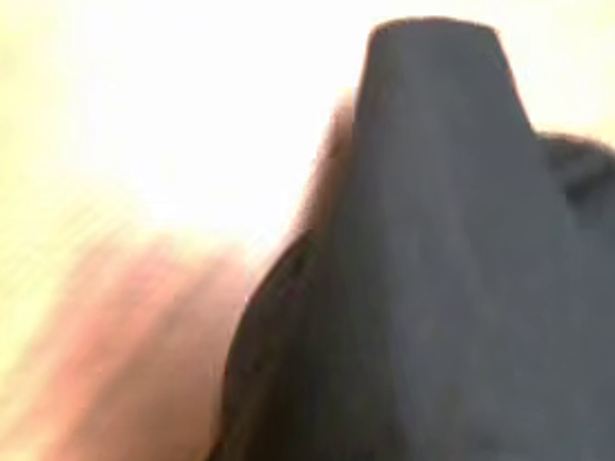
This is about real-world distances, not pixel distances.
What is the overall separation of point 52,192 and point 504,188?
189mm

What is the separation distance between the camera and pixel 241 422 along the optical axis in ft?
0.98

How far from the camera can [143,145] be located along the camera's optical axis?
30.9cm

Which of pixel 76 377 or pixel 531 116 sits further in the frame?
pixel 531 116

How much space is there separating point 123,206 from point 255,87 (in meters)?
0.08

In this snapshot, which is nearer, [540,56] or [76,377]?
[76,377]

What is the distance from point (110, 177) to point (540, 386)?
0.640ft

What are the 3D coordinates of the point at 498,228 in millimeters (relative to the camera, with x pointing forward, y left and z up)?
(294, -75, 0)

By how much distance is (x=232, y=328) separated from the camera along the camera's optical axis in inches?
12.07

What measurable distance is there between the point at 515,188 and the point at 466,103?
1.58 inches

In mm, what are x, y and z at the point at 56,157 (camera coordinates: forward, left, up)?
(305, 108, 31)

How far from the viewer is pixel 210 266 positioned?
30.8cm

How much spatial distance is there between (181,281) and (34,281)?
2.49 inches

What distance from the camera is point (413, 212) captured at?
0.28 meters

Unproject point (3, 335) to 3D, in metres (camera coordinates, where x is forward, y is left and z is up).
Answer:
(0.299, 0.131, -0.045)

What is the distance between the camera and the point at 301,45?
12.44 inches

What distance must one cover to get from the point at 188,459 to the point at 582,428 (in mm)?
162

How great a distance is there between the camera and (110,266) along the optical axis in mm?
304

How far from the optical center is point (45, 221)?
304 millimetres

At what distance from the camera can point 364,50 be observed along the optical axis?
317mm
